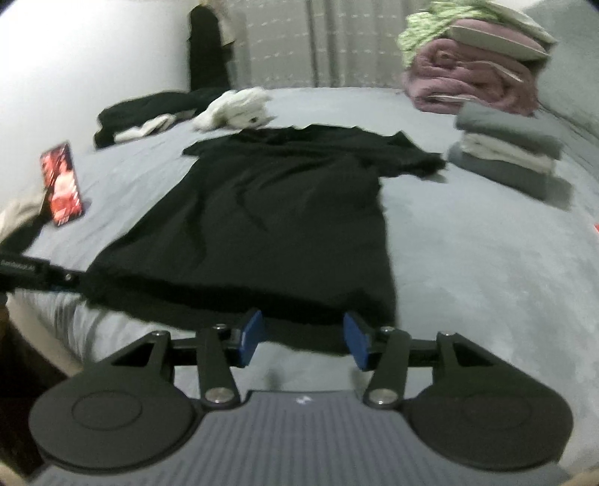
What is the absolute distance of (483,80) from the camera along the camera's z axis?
70.6cm

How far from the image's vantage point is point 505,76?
651 millimetres

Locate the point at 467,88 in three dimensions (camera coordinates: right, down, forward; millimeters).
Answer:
(595, -575, 743)

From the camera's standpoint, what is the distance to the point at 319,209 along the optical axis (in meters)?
0.310

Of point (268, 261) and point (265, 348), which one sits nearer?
point (265, 348)

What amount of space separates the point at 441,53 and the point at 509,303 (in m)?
0.972

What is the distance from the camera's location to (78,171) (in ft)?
2.233

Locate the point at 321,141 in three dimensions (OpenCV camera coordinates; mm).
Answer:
(39, -217, 531)

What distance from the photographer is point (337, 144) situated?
19.39 inches

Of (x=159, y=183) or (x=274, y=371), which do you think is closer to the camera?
(x=274, y=371)

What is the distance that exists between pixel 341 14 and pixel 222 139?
2.212 m

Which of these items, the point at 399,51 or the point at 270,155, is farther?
the point at 399,51

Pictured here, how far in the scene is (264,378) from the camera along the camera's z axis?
0.175 m

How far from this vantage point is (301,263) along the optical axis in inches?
9.51

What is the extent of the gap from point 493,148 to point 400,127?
0.325 meters

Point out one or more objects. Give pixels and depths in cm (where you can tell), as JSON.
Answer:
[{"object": "grey bed", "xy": [487, 262], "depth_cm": 23.9}, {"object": "black garment", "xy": [270, 217], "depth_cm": 31.5}, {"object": "pink blanket roll", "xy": [476, 75], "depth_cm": 70.4}, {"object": "lit phone", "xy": [62, 183]}, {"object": "white plush toy", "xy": [240, 105], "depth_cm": 68.8}]

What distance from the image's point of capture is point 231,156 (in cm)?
48.8

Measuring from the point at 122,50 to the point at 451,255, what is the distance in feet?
8.140
